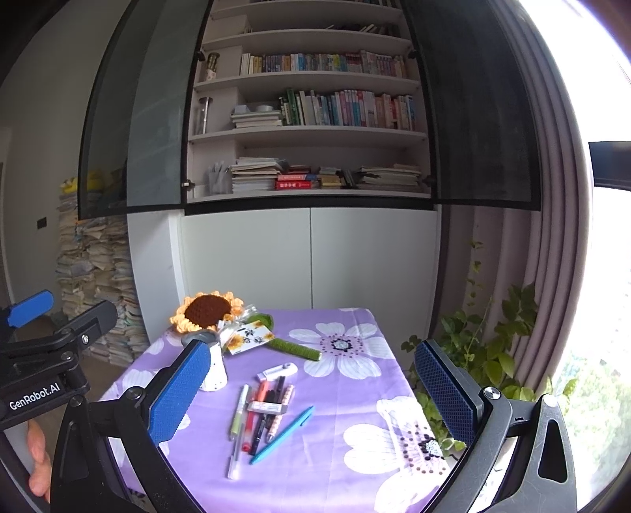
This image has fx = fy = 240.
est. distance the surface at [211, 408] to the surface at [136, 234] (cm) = 81.5
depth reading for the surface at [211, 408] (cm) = 33.4
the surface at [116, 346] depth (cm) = 102.3
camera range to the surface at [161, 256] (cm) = 82.6
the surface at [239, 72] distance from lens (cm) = 79.1
